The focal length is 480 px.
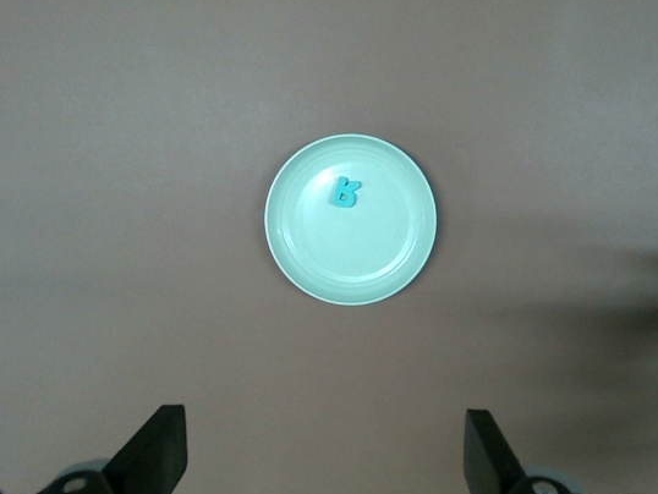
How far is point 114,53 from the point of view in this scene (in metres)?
0.572

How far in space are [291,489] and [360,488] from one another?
0.308 feet

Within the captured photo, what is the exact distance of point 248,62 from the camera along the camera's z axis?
1.831 feet

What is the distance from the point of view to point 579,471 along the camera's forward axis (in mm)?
601

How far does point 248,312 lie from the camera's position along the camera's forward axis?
608mm

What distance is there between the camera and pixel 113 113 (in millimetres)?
583

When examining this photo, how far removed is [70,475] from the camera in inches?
4.30

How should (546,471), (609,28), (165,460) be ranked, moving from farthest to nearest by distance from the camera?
(546,471)
(609,28)
(165,460)

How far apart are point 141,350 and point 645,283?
64.2 cm

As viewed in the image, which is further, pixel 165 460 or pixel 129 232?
pixel 129 232

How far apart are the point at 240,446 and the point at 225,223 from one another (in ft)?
0.994

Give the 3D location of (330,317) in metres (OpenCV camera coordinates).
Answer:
(0.003, 0.089, 0.598)

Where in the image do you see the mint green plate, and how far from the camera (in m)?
(308, 268), 0.580 m

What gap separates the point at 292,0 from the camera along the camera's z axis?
54.3cm

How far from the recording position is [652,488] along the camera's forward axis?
0.596 m

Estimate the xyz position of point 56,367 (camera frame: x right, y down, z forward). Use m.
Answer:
(-0.361, 0.161, 0.646)

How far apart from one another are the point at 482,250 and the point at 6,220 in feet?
1.954

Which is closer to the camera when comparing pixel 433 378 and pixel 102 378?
pixel 433 378
